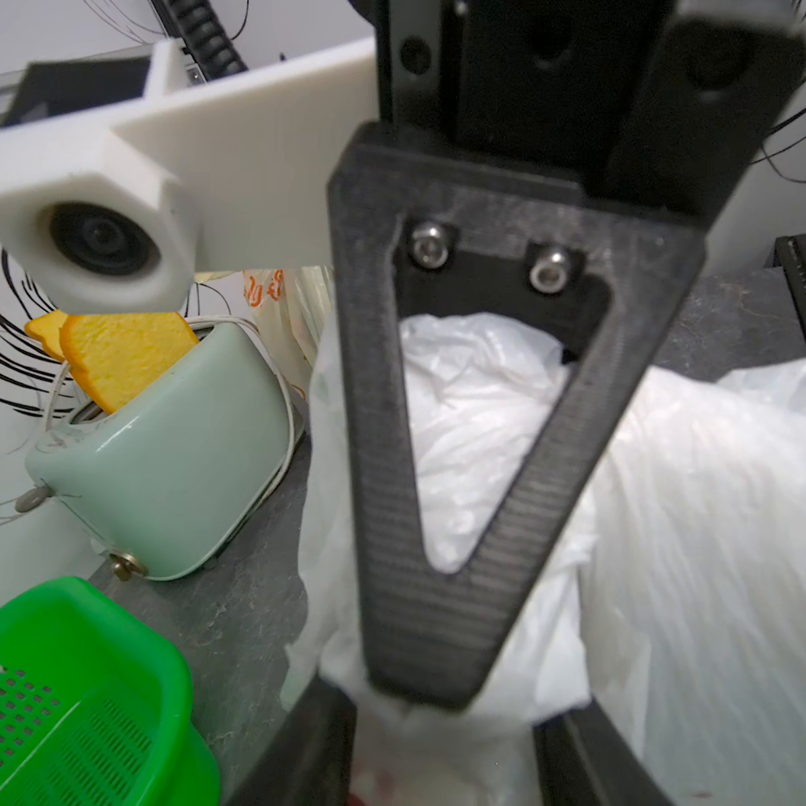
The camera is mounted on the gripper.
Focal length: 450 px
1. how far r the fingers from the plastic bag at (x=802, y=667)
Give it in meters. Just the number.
0.063
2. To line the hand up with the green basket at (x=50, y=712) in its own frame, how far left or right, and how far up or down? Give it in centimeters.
31.6 to the left; 28.0 down
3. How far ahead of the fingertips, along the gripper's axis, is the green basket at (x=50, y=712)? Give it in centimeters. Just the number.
15.6
